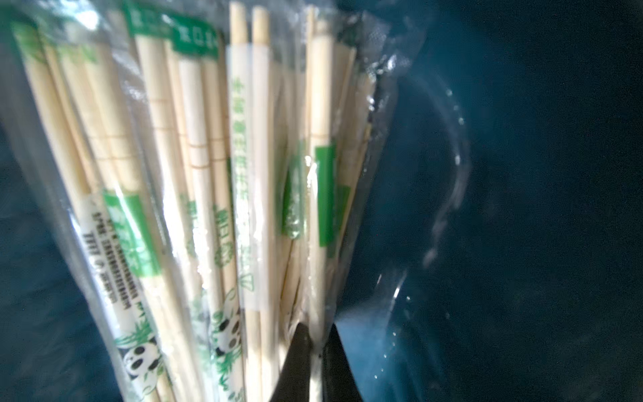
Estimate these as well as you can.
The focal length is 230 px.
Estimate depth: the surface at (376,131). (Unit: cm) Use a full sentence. Along the camera's viewing axis, the surface at (376,131) is 6.8 cm out.
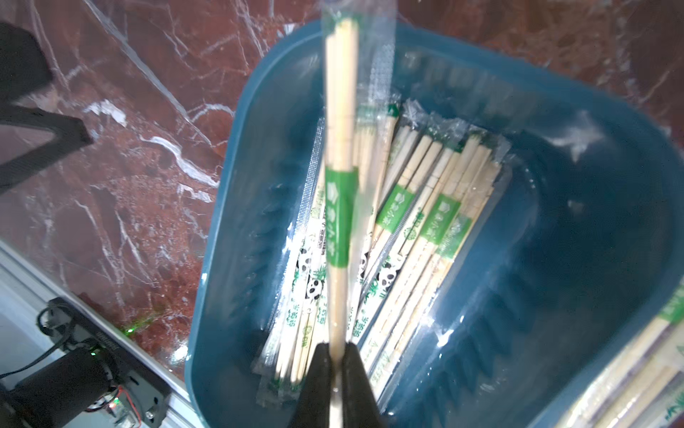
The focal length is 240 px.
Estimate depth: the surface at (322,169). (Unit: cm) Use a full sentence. Along the camera's viewing axis, the surface at (322,169) is 14.5 cm out.
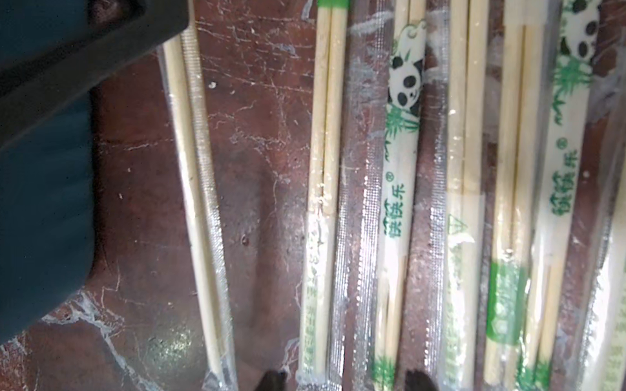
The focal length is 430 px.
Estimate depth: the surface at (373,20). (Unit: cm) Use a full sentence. Along the camera's viewing axis, the surface at (373,20) is 14.6 cm out.
